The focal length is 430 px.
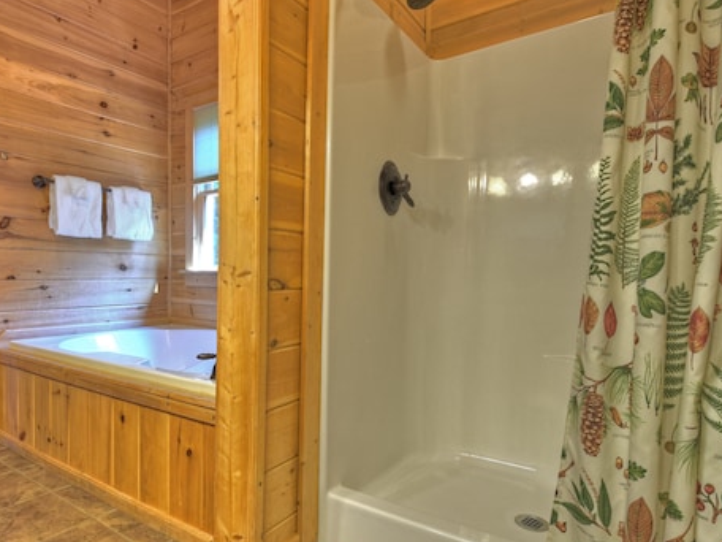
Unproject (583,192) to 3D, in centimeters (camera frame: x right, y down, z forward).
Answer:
(88, -31, 176)

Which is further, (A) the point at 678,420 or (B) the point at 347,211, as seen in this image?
(B) the point at 347,211

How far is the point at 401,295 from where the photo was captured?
5.95 feet

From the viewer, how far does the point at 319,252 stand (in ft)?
4.40

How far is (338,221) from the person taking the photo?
141 centimetres

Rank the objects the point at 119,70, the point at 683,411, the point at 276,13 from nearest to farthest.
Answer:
the point at 683,411 → the point at 276,13 → the point at 119,70

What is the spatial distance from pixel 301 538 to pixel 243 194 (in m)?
1.05

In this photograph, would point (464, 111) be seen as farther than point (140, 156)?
No

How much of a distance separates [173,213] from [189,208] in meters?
0.17

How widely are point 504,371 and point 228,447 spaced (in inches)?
48.6

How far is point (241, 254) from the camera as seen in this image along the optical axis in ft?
3.84

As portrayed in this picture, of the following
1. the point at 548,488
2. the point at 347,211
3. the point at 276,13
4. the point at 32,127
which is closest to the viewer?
the point at 276,13

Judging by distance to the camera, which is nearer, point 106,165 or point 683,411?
point 683,411

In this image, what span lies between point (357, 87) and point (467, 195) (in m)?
0.78

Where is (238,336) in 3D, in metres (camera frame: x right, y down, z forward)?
(-0.34, 0.18, 1.18)

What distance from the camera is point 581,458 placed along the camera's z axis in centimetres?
104

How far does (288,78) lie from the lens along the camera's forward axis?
4.06 ft

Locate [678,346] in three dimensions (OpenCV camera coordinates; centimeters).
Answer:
(65, 15, 93)

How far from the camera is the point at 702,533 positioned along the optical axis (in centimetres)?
89

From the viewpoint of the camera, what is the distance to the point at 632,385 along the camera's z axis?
3.13ft

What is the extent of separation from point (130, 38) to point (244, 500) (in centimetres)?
306

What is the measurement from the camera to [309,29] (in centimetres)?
129

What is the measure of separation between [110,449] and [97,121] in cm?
210
